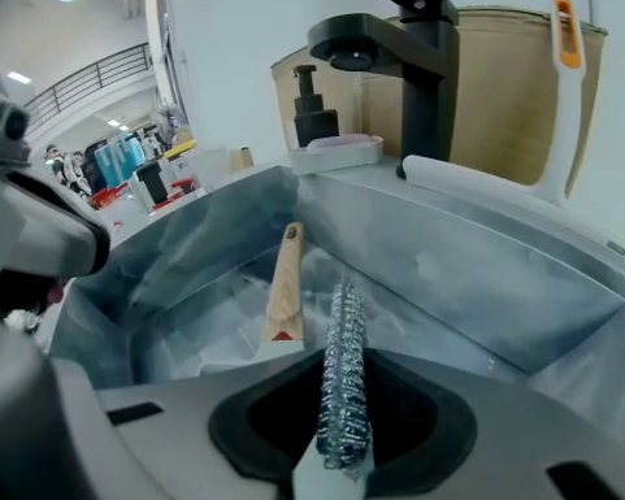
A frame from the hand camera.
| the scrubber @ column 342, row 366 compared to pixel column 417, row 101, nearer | The scrubber @ column 342, row 366 |
